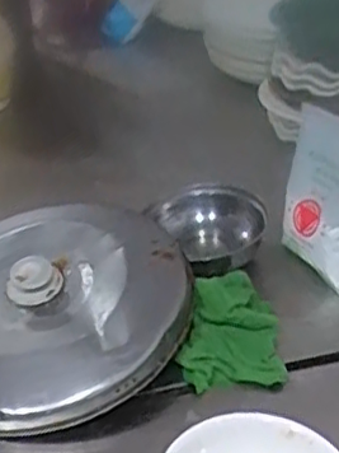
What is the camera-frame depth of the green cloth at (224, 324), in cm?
77.0
